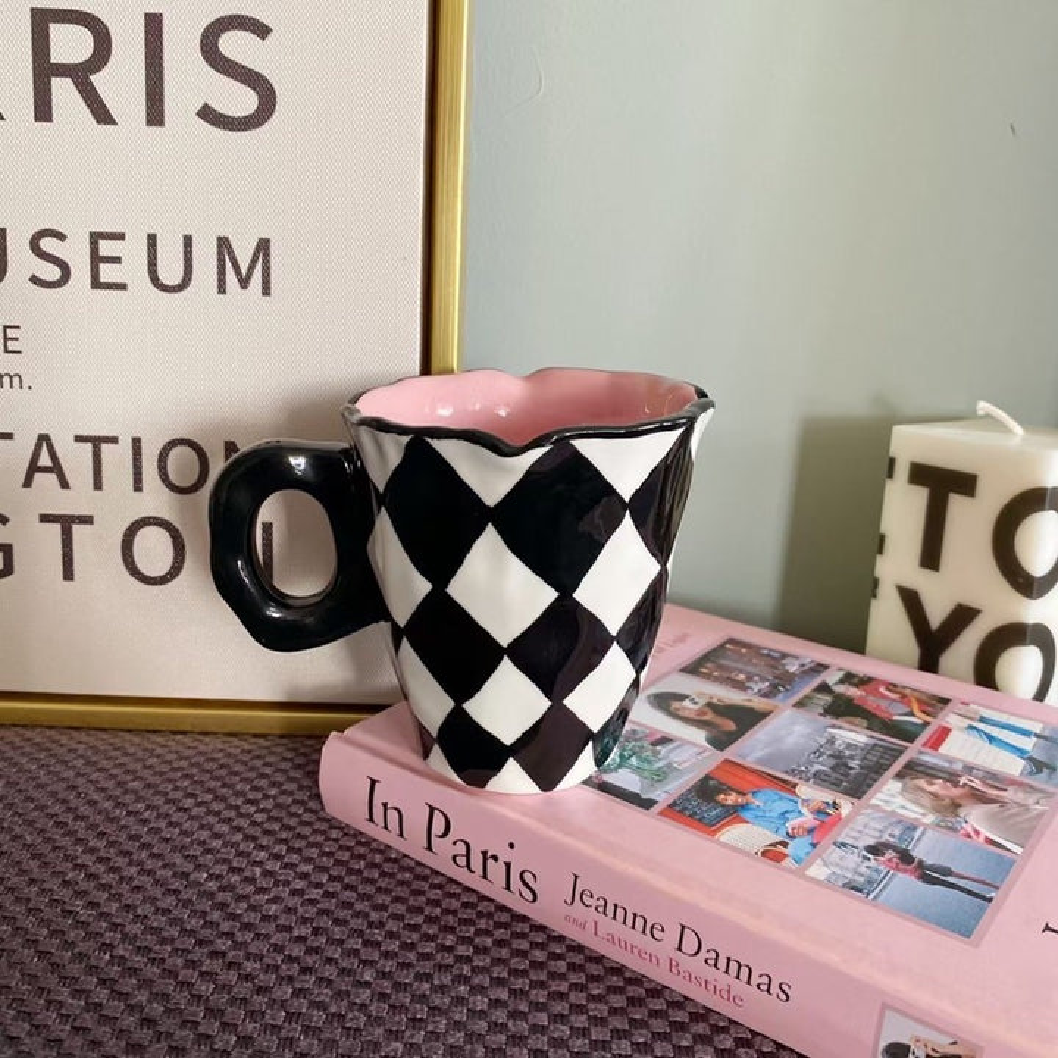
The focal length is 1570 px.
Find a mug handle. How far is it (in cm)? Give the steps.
Location: (346, 529)
Edges: (276, 441), (312, 645)
Size in pixels = √((312 − 276)² + (645 − 441)²) = 207 px
Physical size ≈ 5.5 cm
Depth = focal length × physical size / size in pixels = 1570 × 5.5 / 207 = 41.7 cm
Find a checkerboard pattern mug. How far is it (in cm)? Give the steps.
Location: (488, 553)
Edges: (215, 544), (669, 562)
Size in pixels = √((669 − 215)² + (562 − 544)²) = 454 px
Physical size ≈ 11.4 cm
Depth = focal length × physical size / size in pixels = 1570 × 11.4 / 454 = 39.4 cm
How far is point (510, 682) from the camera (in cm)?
39.2
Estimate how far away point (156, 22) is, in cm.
43.1
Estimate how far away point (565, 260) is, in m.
0.522
